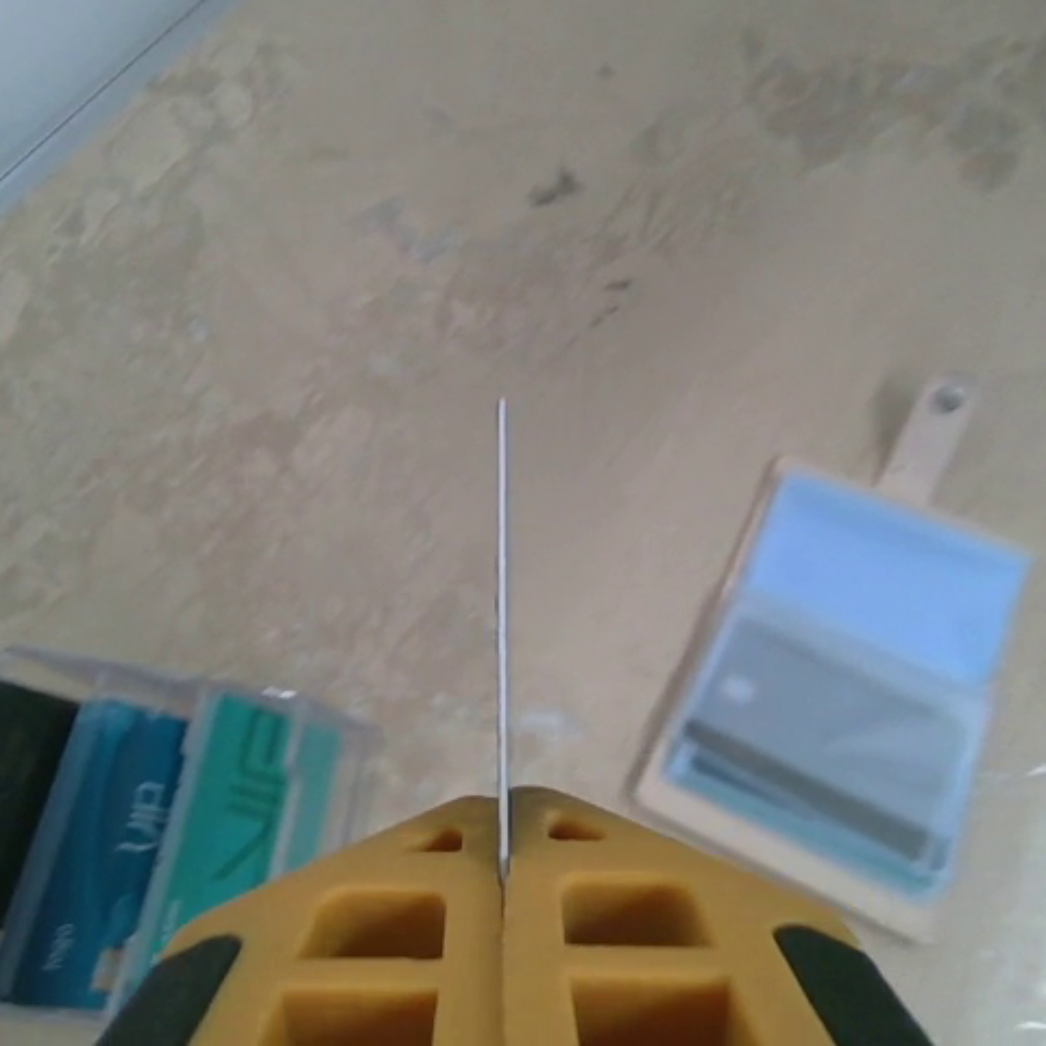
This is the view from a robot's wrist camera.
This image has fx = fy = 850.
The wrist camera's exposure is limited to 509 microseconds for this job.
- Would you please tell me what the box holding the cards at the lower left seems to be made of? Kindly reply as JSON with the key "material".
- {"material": "plastic"}
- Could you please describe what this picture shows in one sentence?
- A yellow gripper with a thin, straight rod pointing forward is above a worn beige surface, with a see-through box of cards on the left and a card holder with a strap on the right.
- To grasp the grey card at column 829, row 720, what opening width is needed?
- 9.6 centimeters
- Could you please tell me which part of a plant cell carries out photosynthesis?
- The chloroplast.
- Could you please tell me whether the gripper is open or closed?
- It looks closed.
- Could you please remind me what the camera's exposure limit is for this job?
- The exposure limit is 509 microseconds.
